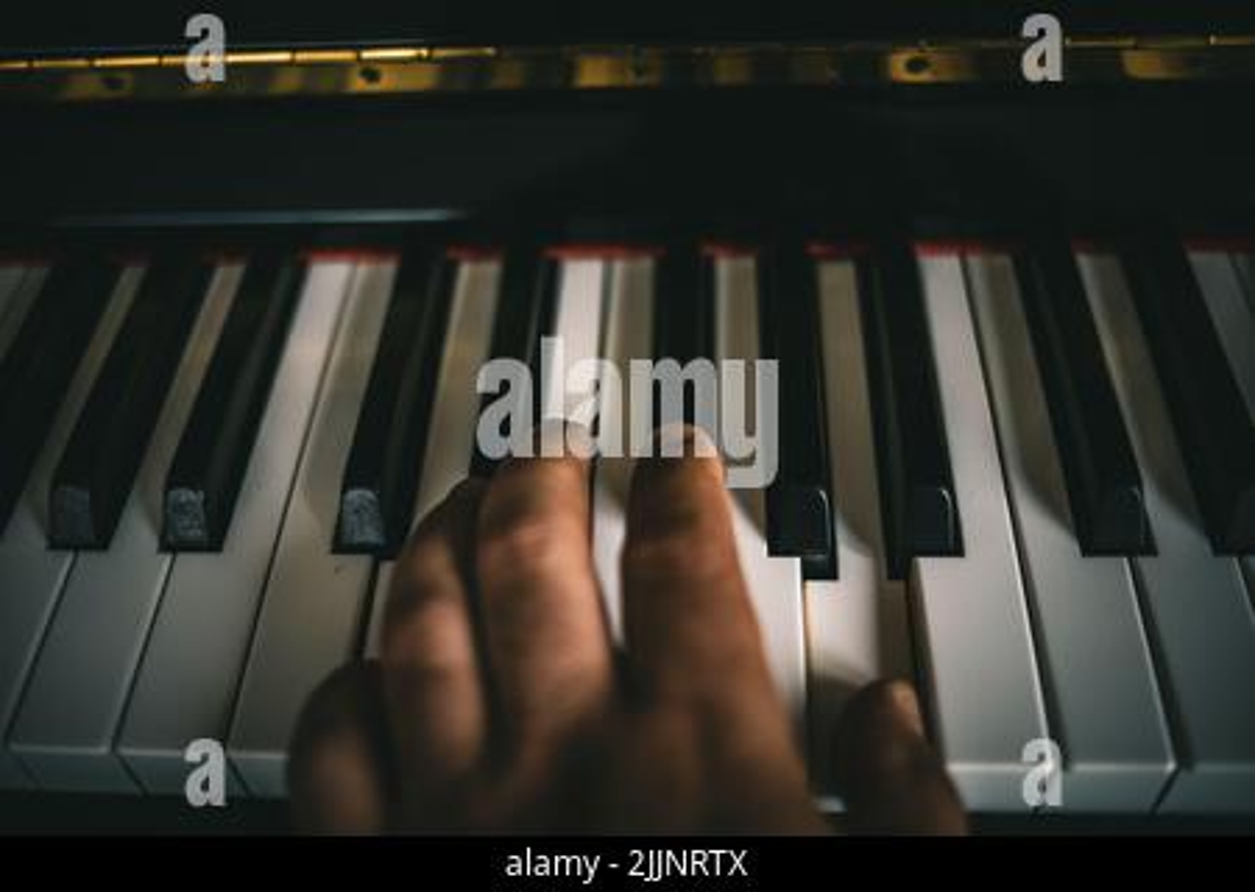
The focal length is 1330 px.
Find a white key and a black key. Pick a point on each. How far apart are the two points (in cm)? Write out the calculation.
White key: at (1072, 581), depth ~ 28.8 cm
Black key: at (904, 411), depth ~ 30.5 cm
Offset across the image ~ 5.0 cm
Depth offset = 30.5 - 28.8 = 1.7 cm
Total distance = sqrt(offset across the image**2 + depth offset**2) = sqrt(5.0**2 + 1.7**2) = 5.3 cm
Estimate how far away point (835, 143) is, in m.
0.34
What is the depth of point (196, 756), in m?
0.28
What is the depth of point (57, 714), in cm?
28.1
